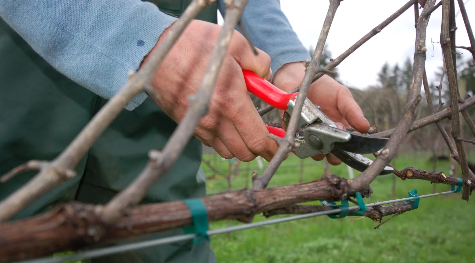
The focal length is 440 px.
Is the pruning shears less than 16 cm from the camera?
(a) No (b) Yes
a
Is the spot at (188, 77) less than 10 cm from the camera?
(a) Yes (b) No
b
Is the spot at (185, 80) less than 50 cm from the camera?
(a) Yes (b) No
a
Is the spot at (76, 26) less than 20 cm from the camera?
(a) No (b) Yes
a
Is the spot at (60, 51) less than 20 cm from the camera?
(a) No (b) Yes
a
